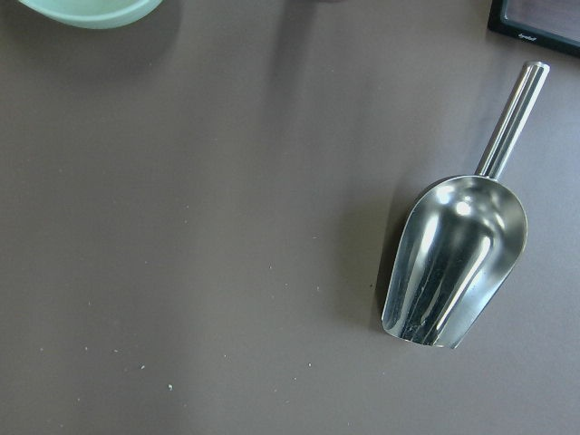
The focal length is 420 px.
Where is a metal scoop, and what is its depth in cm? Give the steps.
Location: (466, 227)
Opposite edges: (441, 180), (525, 239)
Span in pixels = sqrt((525 - 441)**2 + (239 - 180)**2) = 103 px
Real span ~ 8.2 cm
Distance = focal length * real span / span in pixels = 420 * 8.2 / 103 = 33.4 cm
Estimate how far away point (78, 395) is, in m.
0.326
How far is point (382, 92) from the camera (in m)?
0.355
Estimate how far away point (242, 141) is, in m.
0.340
